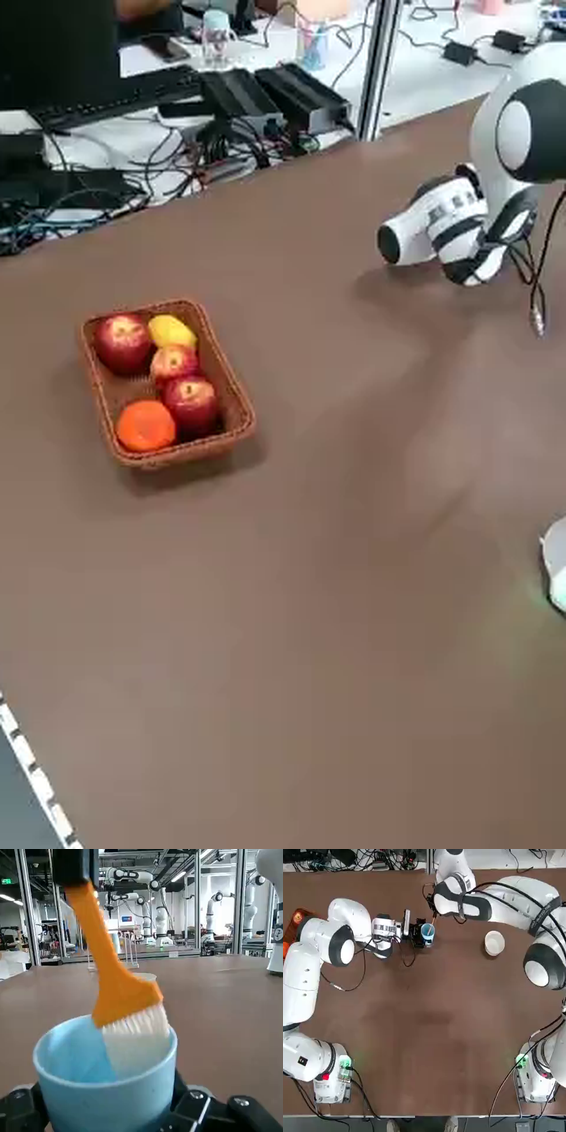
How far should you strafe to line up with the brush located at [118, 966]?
Right: 0.004 m.
